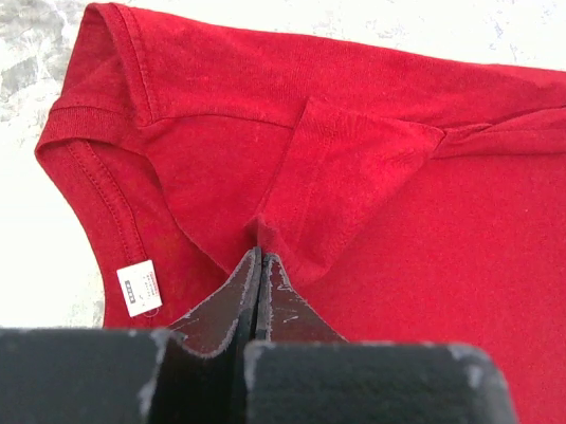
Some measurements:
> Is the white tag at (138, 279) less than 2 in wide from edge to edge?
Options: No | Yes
Yes
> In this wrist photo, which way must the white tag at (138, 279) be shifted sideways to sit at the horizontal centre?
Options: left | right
right
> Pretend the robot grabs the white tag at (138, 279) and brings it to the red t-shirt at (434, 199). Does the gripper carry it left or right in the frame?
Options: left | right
right
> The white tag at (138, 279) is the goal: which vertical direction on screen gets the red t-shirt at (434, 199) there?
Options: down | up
down
